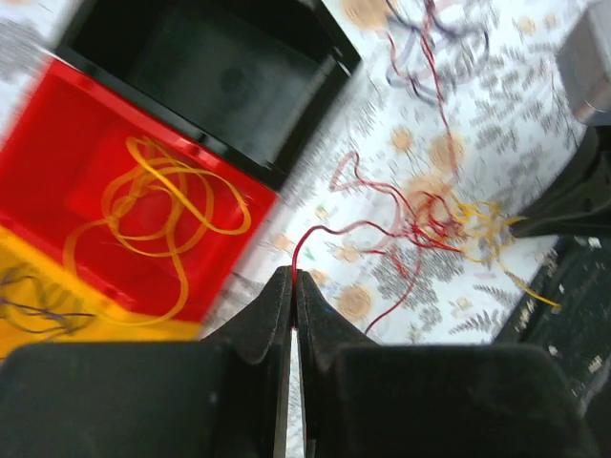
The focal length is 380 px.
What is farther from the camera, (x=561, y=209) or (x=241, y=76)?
(x=241, y=76)

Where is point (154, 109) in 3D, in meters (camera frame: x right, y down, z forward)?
(-0.095, -0.081, 0.246)

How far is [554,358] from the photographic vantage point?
0.312 metres

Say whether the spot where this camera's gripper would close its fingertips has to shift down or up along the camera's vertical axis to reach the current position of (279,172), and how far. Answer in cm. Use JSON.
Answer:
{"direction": "up", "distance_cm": 6.3}

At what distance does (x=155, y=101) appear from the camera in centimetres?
24.5

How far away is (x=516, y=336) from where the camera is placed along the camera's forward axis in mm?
316

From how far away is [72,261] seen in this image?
0.253 m

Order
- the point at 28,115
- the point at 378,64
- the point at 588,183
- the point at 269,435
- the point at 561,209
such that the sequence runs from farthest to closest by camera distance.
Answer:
the point at 378,64 > the point at 28,115 > the point at 561,209 > the point at 588,183 > the point at 269,435

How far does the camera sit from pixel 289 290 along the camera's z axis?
0.114 meters

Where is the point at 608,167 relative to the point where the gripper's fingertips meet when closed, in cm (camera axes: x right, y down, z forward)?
(15.6, -5.0, 3.4)

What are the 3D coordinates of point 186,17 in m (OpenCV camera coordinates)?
(-0.095, -0.184, 0.317)

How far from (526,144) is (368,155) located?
0.128m

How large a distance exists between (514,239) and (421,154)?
104mm

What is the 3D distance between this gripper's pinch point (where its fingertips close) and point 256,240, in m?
0.178

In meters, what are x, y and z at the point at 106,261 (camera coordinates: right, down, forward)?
(-0.142, 0.022, 0.276)

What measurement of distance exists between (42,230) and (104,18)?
0.157 meters

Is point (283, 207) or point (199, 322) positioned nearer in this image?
point (199, 322)

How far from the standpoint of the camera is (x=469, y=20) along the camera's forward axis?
30.4 centimetres

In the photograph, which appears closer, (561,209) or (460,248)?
(561,209)

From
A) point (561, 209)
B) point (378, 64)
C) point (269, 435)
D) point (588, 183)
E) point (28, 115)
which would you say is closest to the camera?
point (269, 435)

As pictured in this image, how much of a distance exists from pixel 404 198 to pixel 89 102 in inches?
10.37

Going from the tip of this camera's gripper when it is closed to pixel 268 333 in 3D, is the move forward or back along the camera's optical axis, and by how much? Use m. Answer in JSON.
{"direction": "back", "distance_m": 0.067}

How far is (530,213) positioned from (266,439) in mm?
265

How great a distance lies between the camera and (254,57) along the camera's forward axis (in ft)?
1.033

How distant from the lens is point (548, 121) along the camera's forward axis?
0.990ft

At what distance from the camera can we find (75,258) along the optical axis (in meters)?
0.255

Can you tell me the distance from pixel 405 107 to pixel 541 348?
0.769 ft
